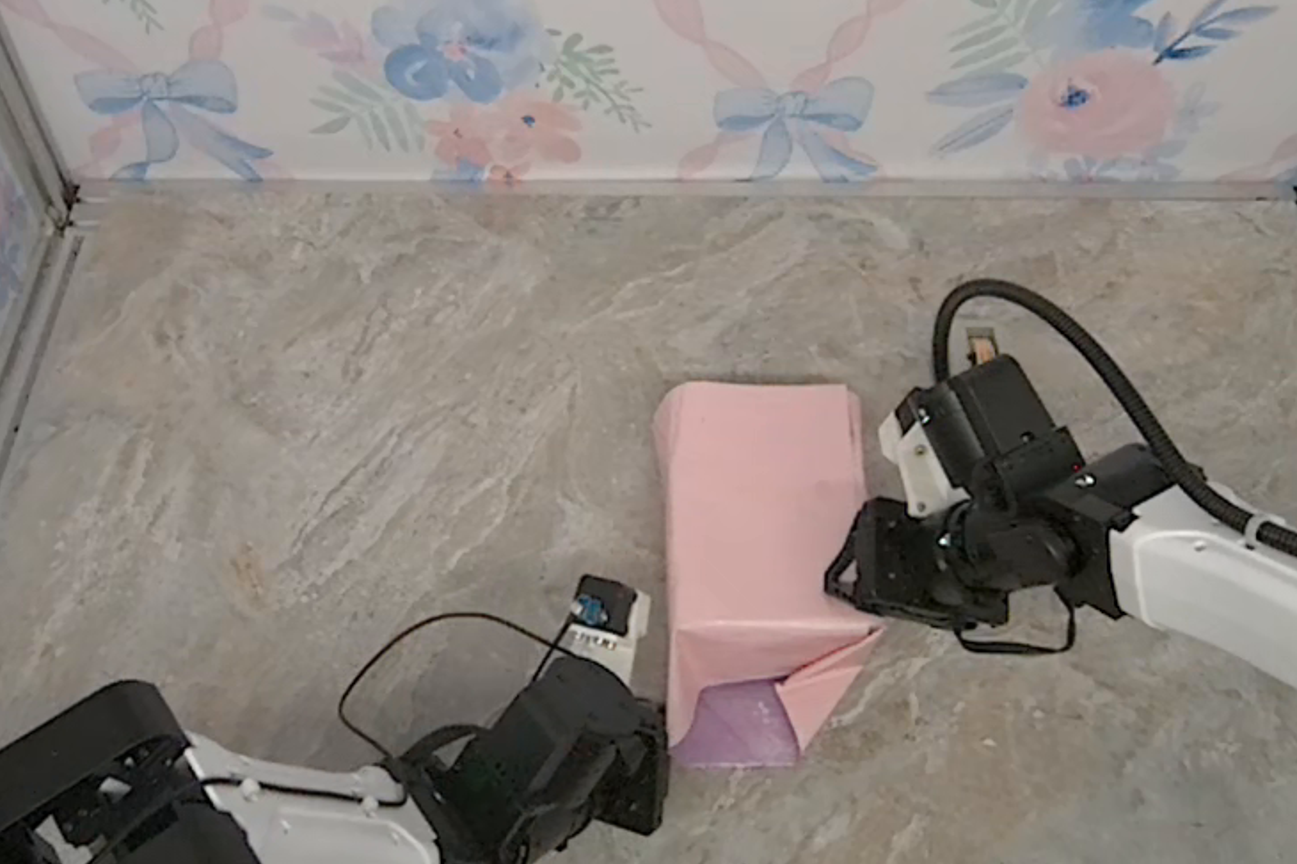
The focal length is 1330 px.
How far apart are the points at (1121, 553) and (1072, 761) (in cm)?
34.0
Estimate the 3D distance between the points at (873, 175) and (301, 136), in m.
0.547
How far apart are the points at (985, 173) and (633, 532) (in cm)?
53.4
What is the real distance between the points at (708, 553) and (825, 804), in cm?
18.2
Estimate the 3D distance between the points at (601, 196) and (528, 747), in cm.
65.6
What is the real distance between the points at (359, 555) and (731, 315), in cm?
38.0
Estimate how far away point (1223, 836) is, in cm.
87.5
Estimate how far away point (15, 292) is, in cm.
122.8
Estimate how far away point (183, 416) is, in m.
1.081
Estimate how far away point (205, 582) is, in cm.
98.4
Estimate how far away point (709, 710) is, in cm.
92.4
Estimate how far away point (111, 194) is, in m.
1.252
